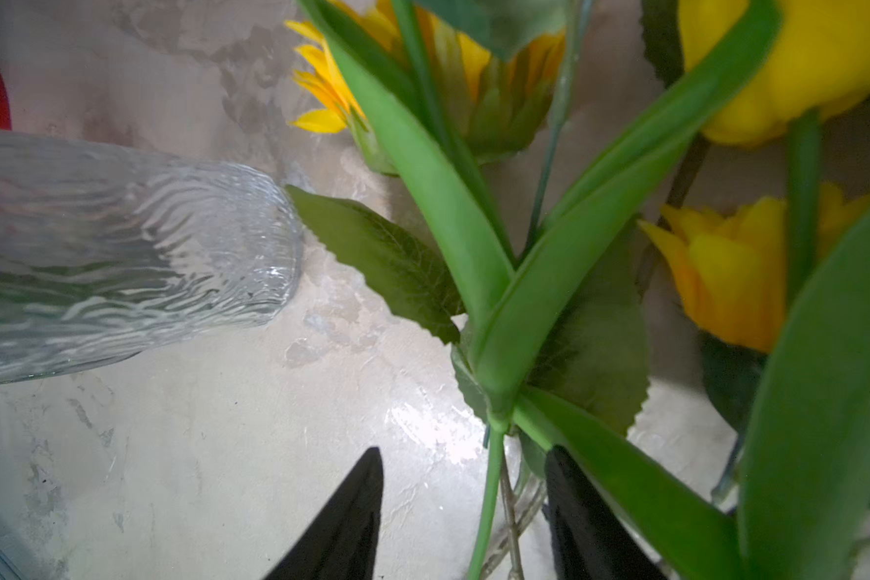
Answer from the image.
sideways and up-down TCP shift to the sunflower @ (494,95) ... right: 0.3 inches and up: 3.5 inches
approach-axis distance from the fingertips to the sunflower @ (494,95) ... 1.4 inches
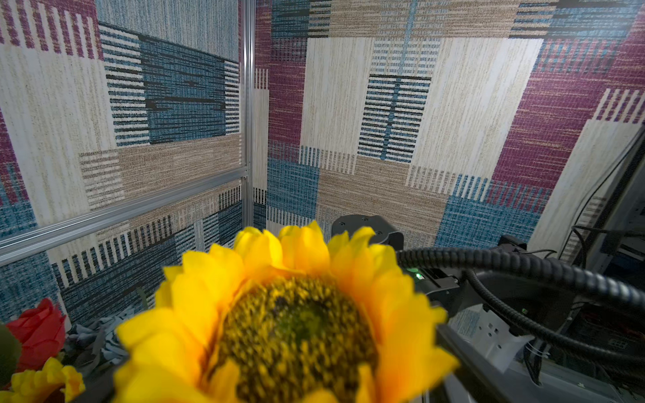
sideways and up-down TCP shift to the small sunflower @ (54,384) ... left: 8.2 inches and down: 4.8 inches
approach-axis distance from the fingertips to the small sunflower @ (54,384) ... 1.4 inches
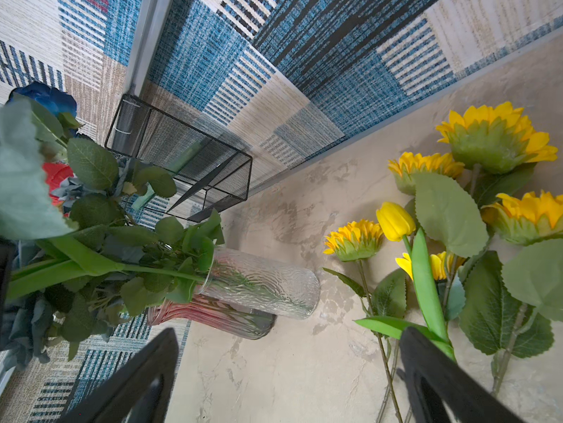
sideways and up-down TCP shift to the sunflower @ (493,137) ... right: 8.0 inches and up: 1.6 inches
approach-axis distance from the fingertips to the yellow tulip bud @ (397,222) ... 7.0 inches
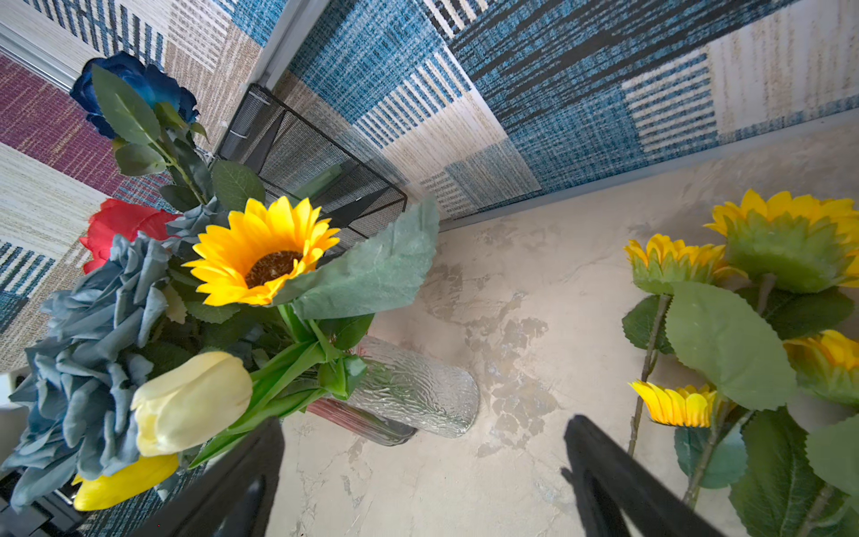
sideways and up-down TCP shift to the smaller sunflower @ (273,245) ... left: 3.4 inches and up: 0.9 inches
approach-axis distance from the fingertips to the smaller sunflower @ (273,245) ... 3.6 inches
